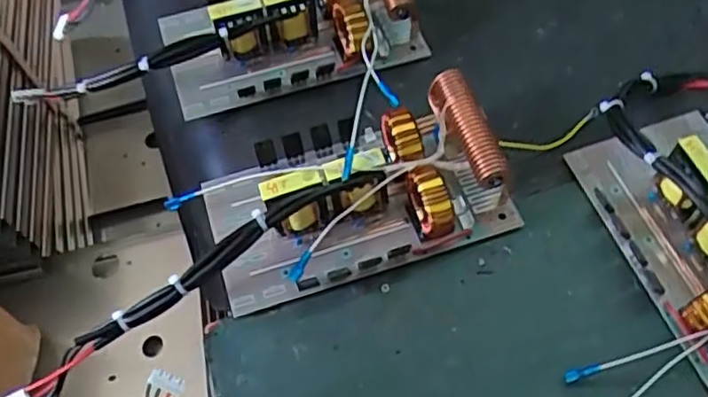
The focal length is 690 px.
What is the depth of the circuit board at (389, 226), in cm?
51.4
